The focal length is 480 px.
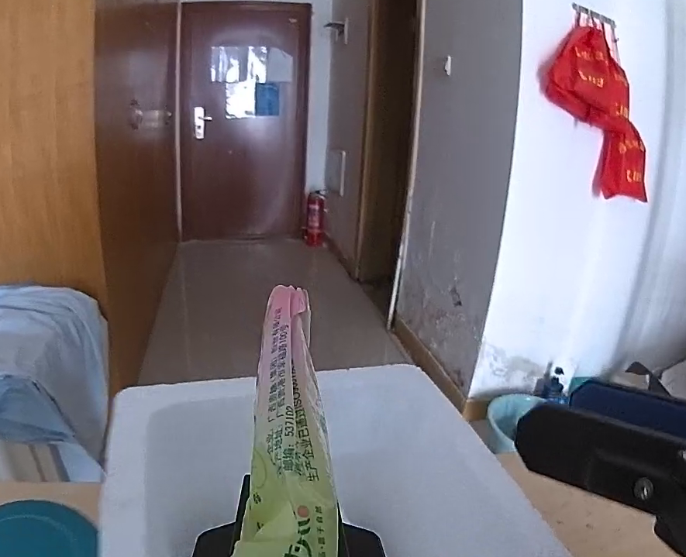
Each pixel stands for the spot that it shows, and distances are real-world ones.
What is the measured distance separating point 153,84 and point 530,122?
1.86 metres

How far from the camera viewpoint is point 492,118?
1523mm

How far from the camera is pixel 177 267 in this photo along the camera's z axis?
3163 mm

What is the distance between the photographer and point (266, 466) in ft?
0.23

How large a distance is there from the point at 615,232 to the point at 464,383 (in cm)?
83.9

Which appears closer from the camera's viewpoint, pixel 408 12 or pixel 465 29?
pixel 465 29

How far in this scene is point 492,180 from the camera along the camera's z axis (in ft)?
5.09

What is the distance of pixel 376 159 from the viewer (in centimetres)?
282.0

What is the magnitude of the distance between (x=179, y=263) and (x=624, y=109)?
287.3 centimetres

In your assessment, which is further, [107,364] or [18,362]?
[107,364]

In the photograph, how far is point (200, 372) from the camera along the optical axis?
191.8cm

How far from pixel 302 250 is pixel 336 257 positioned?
28.7 cm

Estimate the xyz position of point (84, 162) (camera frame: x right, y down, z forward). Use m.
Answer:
(-0.732, -0.371, 1.224)

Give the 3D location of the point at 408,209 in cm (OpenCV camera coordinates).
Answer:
(31.6, -33.4, 226.3)

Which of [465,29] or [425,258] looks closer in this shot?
[465,29]

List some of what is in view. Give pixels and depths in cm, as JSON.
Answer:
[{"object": "soft tissue pack", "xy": [292, 486], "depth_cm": 6.7}, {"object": "open white foam box", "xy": [438, 417], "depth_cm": 23.5}]

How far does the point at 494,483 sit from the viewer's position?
0.19 m

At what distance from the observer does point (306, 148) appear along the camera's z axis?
12.497 ft
